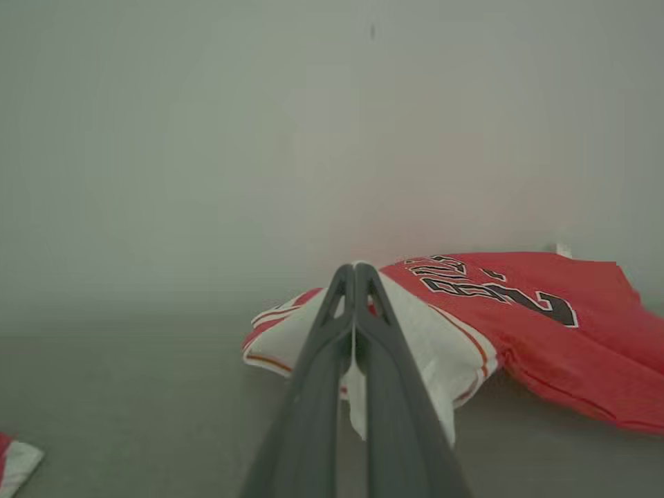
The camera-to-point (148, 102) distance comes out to twelve inches.
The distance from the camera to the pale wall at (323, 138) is thirteen inches.
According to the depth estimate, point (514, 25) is twelve inches from the camera.
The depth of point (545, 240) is seventeen inches.
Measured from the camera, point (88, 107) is twelve inches away.
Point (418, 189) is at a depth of fifteen inches.
